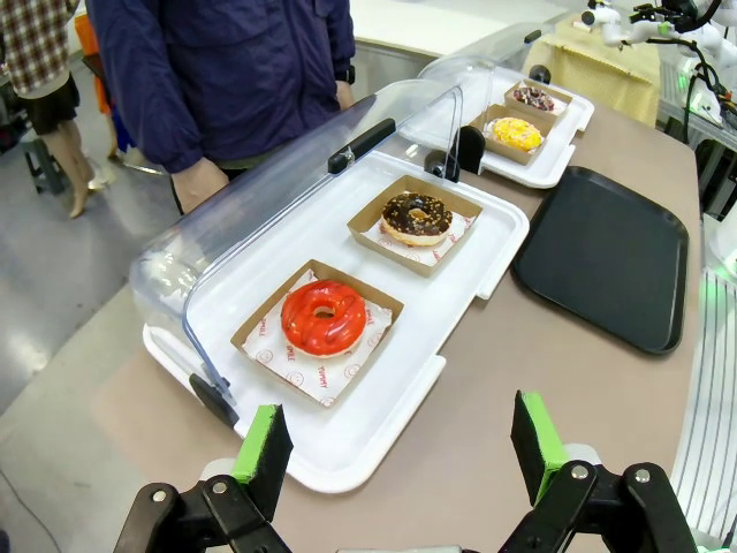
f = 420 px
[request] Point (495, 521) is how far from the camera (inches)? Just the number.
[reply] 13.1
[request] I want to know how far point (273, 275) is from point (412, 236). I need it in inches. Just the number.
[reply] 7.2
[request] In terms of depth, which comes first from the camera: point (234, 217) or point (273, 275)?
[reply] point (234, 217)
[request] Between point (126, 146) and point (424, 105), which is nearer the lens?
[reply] point (424, 105)
